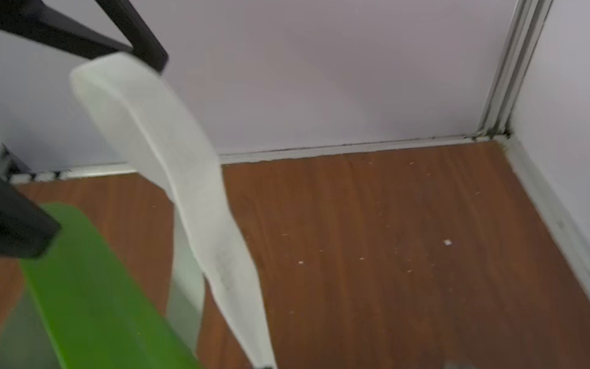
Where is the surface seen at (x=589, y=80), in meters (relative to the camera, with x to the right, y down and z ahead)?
(0.343, -0.112, 0.437)

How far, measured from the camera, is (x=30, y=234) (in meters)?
0.128

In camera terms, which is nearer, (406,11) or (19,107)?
(406,11)

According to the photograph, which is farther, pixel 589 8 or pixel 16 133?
pixel 16 133

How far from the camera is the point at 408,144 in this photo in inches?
24.42

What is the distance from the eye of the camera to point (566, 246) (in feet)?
1.560

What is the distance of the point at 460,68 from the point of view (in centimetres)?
56.1

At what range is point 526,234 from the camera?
19.46 inches

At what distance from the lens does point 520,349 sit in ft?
1.331

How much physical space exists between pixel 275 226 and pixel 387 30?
10.94 inches

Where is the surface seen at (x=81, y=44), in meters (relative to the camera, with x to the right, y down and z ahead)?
(-0.094, -0.059, 0.192)

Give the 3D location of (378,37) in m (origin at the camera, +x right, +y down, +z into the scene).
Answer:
(0.113, -0.181, 0.525)

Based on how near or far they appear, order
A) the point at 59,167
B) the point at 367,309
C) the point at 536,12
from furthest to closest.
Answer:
the point at 59,167
the point at 536,12
the point at 367,309

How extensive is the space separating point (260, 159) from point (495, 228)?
335 mm

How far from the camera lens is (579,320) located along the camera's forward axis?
41.9 cm

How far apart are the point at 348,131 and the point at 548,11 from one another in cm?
30.8

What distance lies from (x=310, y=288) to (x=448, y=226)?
192 millimetres

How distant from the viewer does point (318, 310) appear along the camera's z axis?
0.450 meters

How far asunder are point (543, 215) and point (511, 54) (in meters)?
0.211

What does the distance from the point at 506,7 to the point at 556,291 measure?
1.102 ft

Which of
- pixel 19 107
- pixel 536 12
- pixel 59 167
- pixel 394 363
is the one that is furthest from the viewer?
pixel 59 167

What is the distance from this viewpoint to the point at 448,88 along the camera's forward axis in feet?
1.910
